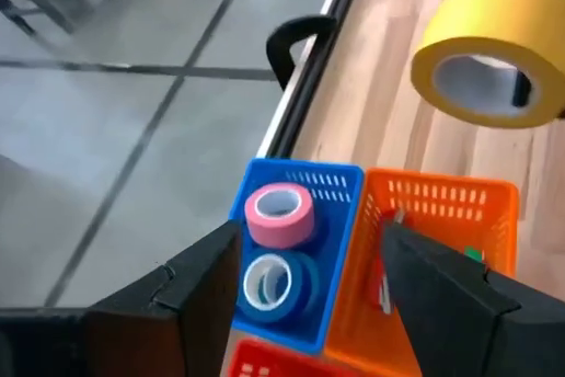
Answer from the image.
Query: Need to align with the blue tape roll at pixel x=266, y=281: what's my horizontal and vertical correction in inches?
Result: left: 1.0 inches, down: 4.8 inches
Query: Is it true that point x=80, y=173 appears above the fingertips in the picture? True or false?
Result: true
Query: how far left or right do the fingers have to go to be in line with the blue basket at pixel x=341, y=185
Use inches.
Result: right: 1.7 inches
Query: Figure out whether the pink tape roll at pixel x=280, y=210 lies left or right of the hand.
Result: left
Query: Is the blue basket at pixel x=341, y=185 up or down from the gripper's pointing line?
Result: down
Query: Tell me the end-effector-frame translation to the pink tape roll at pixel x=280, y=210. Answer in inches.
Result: left: 0.5 inches, down: 3.2 inches, forward: 8.0 inches
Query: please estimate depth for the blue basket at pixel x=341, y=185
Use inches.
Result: 12.9 inches
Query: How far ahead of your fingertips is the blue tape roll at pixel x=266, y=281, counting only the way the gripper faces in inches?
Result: 6.0 inches
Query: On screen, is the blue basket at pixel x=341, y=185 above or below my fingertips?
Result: above
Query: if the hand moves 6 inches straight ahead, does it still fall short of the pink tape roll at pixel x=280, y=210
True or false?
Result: true
